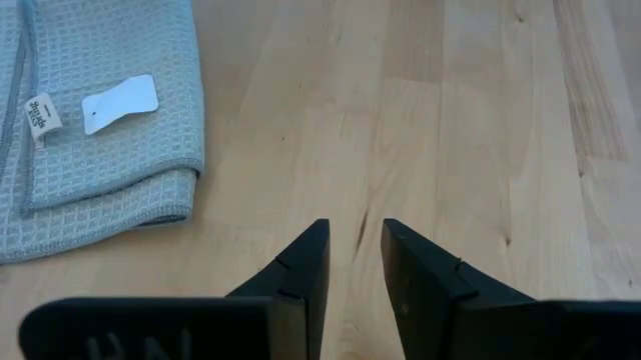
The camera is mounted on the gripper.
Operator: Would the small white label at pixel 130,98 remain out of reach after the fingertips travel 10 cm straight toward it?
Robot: Yes
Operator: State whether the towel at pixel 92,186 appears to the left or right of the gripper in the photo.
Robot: left
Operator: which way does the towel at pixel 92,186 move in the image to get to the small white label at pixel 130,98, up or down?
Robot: up
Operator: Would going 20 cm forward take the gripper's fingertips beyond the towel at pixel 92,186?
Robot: Yes
